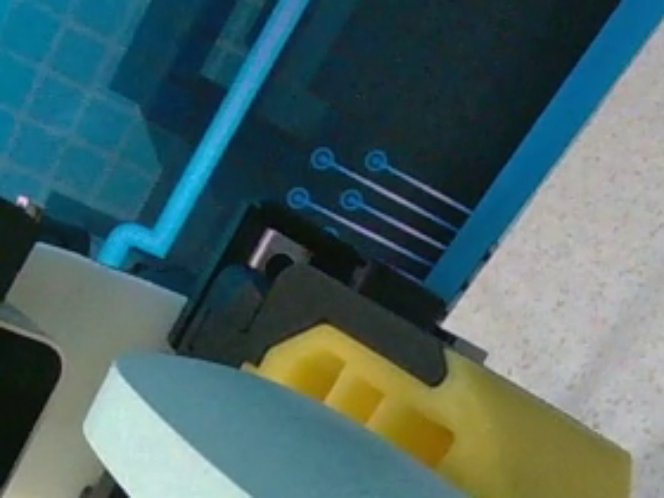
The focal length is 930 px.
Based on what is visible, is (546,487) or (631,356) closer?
(546,487)

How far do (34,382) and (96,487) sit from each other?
30mm

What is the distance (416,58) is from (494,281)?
17.7 cm

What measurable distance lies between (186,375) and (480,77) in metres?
0.660

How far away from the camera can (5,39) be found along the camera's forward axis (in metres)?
0.648

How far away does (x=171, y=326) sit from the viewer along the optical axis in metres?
0.182

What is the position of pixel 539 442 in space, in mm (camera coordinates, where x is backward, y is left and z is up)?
(-119, -27, -25)

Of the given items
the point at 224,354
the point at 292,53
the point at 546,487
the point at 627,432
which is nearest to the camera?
the point at 546,487

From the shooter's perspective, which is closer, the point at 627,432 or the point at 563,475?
the point at 563,475

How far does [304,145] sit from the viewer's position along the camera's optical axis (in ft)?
2.390

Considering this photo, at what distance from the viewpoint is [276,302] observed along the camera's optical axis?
14.9cm

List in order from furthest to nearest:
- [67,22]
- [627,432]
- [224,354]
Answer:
[67,22] > [627,432] > [224,354]

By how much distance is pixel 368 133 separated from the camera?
734 millimetres

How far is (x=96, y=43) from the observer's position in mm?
662

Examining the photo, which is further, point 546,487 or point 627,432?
point 627,432

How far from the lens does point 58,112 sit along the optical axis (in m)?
0.677

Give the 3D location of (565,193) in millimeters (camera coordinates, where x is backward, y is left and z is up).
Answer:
(-666, -164, 38)

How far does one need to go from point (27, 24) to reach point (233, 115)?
0.508 feet

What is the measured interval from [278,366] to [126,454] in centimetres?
5.5

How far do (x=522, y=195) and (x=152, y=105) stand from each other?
0.939 feet

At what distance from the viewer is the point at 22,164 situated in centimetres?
68.7

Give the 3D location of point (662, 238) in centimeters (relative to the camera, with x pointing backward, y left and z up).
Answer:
(-56.3, -19.8, 0.5)

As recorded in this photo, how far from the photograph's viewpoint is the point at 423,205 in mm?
771
